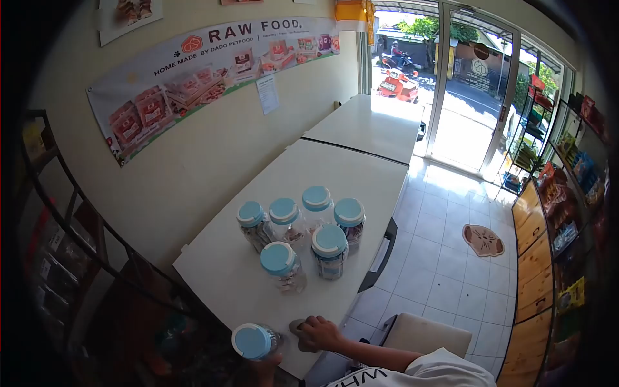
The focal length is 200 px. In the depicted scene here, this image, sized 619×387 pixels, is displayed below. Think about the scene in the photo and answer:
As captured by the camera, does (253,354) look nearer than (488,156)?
Yes

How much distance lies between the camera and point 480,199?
196.0cm

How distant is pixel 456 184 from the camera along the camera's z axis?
1.969 meters

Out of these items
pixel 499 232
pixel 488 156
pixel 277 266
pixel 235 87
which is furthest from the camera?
pixel 488 156

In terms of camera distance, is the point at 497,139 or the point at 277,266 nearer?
the point at 277,266

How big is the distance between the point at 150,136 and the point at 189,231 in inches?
18.65

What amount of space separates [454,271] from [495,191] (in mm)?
1478

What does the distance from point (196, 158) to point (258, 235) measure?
53.4cm

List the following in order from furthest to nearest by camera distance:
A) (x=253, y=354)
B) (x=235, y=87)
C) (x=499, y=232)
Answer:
(x=499, y=232) > (x=235, y=87) > (x=253, y=354)

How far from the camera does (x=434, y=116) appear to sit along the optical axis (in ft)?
6.423

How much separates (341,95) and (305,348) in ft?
8.041

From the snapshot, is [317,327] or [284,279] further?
[284,279]

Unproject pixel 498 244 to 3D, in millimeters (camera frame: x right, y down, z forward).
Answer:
(1823, 508, 1315)

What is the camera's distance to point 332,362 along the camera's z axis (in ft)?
3.207

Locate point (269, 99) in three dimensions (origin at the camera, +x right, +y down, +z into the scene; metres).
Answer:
(-0.304, -0.590, 1.112)

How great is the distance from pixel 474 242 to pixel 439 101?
5.203ft

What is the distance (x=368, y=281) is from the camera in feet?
2.006

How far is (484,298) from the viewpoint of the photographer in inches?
41.87

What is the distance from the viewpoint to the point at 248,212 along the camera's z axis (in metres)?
0.587

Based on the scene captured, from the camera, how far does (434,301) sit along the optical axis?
1174 mm

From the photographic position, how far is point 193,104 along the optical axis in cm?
71.3

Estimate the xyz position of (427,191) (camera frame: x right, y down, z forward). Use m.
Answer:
(1.240, -0.032, 2.001)

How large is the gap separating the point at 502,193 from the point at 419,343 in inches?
98.51
